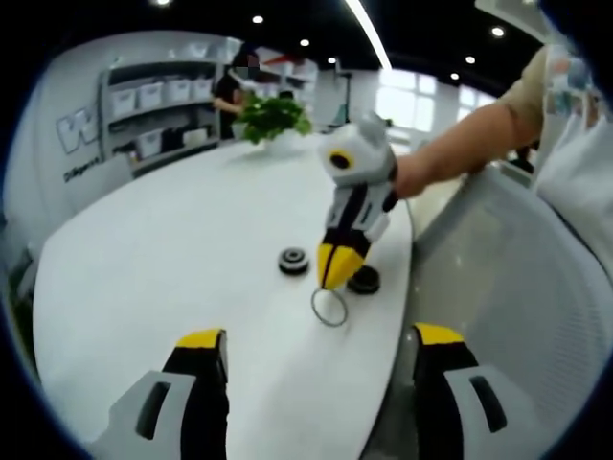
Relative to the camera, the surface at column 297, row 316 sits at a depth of 21.7 cm.
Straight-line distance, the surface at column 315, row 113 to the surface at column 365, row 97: 134.2 cm.
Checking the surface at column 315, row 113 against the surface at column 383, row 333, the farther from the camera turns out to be the surface at column 315, row 113.
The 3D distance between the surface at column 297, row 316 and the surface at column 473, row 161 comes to 33.1 cm.
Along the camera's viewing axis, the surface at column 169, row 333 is 17.4 cm out.
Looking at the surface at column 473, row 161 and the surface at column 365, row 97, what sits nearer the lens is the surface at column 473, row 161.
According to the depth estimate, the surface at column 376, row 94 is 390.2 cm from the camera.
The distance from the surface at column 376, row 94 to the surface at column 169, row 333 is 539.8 cm.
